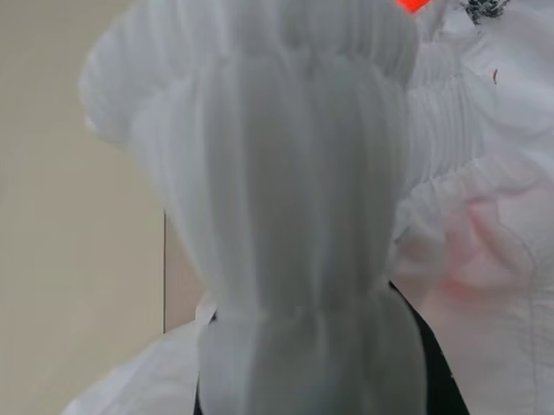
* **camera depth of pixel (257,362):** 2.7 inches
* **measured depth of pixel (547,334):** 6.9 inches
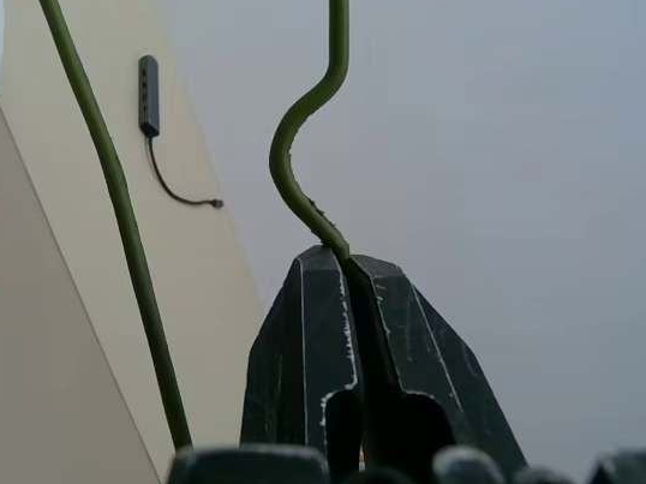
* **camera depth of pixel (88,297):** 13.8 inches
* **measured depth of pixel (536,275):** 27.5 inches
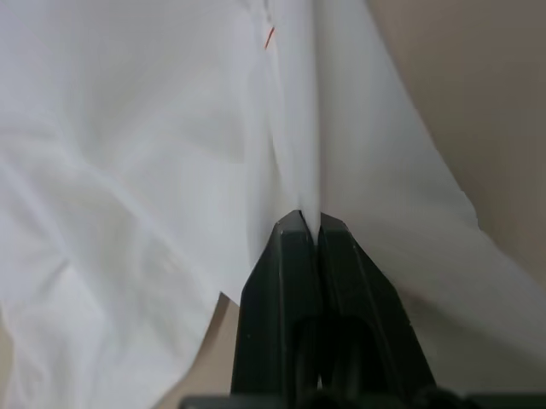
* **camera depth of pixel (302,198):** 3.6 inches
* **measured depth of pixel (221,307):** 5.4 inches
